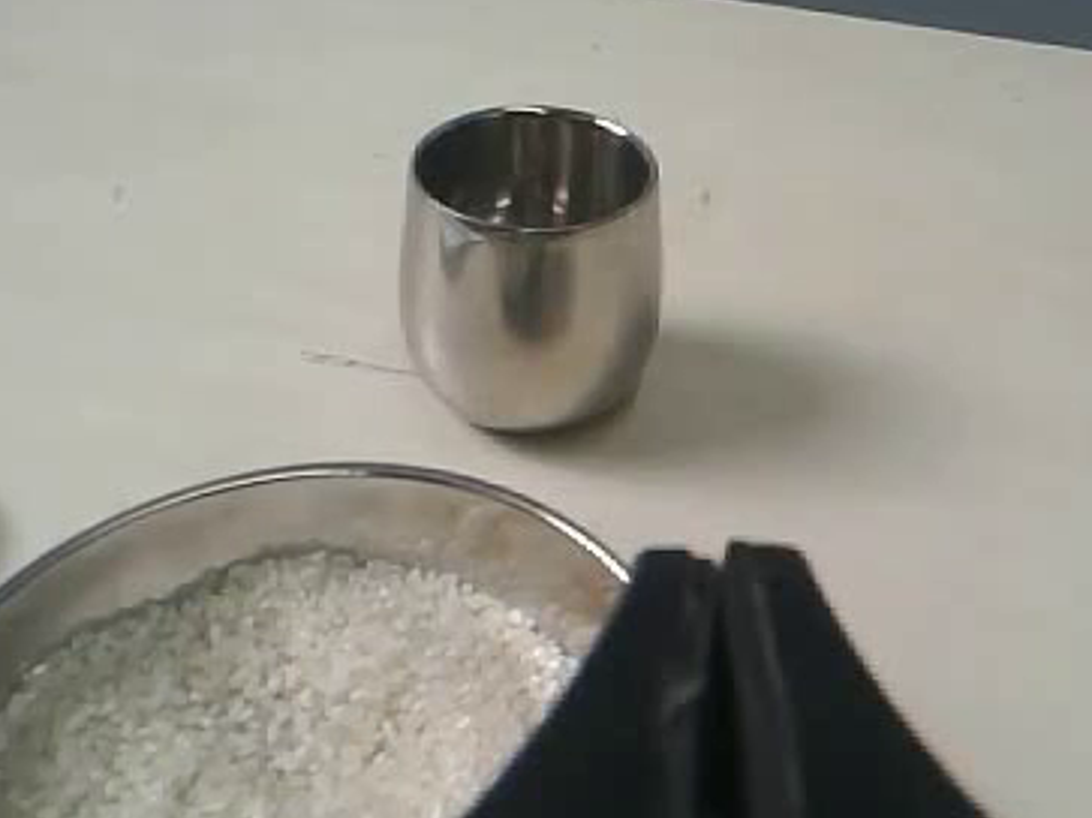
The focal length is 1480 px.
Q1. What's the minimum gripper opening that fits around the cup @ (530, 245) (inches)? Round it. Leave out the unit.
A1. 3

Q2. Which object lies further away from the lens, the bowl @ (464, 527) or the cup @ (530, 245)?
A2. cup

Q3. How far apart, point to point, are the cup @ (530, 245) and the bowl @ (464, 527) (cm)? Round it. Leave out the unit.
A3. 9

